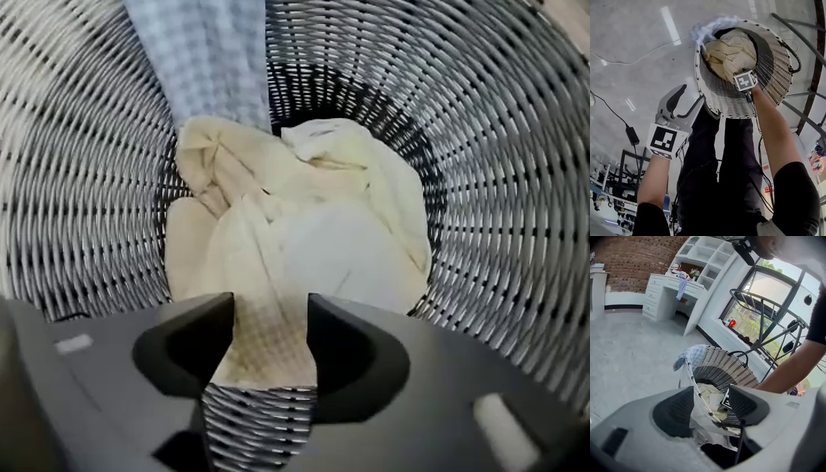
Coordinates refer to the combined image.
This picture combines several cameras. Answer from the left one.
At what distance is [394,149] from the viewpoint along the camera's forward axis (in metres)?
0.181

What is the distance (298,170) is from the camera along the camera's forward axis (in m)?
0.190

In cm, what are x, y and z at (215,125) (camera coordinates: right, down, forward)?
(-9.8, -13.7, 17.4)

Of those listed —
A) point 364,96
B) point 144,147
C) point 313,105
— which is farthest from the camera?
point 313,105

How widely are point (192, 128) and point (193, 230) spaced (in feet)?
0.415

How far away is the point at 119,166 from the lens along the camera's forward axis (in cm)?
11.3

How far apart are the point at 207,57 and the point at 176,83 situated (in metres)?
0.044

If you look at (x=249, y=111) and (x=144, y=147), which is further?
(x=249, y=111)

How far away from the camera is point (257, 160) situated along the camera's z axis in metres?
0.195

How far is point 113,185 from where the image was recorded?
0.365 feet

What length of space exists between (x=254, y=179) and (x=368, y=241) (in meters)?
0.145

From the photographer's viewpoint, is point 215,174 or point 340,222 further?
point 215,174

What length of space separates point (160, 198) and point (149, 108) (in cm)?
10.8

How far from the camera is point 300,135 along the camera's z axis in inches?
7.82

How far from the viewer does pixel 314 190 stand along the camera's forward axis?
180 millimetres

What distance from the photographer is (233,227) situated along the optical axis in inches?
5.61

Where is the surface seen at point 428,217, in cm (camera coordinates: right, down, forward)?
(13.9, -1.6, 16.0)
